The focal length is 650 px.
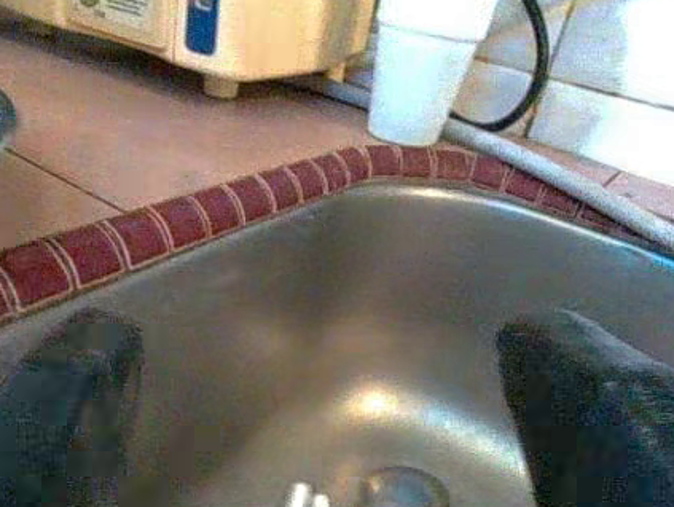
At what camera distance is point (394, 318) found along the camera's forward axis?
33.6 cm

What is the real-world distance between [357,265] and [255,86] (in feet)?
0.44

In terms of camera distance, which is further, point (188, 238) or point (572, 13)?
point (572, 13)

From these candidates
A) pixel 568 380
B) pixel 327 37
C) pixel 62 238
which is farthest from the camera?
pixel 327 37

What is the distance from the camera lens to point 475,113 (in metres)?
0.39

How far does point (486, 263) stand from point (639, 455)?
26.3cm

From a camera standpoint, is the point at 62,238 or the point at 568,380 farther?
the point at 62,238

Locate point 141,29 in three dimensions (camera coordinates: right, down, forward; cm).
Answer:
(-9.8, -11.1, 31.4)

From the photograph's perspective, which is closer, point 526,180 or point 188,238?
point 188,238

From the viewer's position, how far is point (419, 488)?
12.68 inches

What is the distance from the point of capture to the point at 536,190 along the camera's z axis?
32.9 centimetres

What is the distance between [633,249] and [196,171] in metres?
0.20

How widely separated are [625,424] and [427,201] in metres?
0.26

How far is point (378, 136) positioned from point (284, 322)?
11.0 centimetres

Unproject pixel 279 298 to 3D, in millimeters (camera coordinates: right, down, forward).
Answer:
(-26, 20, 281)

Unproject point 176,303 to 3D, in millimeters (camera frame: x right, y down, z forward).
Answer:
(-56, 17, 217)

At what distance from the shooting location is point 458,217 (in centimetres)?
32.4

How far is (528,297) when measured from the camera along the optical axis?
12.84 inches

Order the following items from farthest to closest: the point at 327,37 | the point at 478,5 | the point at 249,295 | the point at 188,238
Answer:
the point at 327,37 → the point at 478,5 → the point at 249,295 → the point at 188,238

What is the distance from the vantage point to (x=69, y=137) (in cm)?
25.5

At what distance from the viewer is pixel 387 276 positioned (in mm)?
325

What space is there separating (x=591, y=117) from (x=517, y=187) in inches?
3.47

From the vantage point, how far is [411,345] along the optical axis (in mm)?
343
